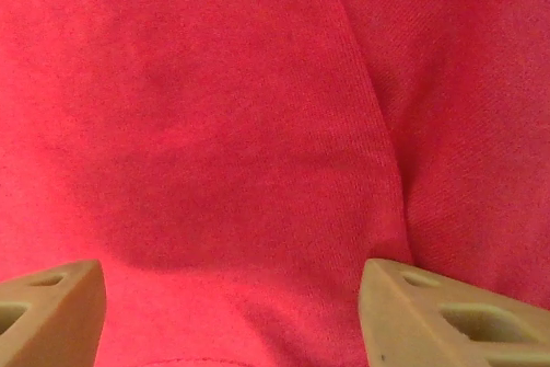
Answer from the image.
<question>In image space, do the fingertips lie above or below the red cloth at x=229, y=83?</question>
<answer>below</answer>
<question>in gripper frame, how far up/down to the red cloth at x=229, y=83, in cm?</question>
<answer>up 3.9 cm</answer>
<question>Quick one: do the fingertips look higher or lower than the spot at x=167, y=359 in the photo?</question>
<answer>higher</answer>
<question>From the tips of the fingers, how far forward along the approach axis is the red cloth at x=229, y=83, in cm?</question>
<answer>1.8 cm</answer>
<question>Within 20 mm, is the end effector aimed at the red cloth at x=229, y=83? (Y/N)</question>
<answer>N</answer>
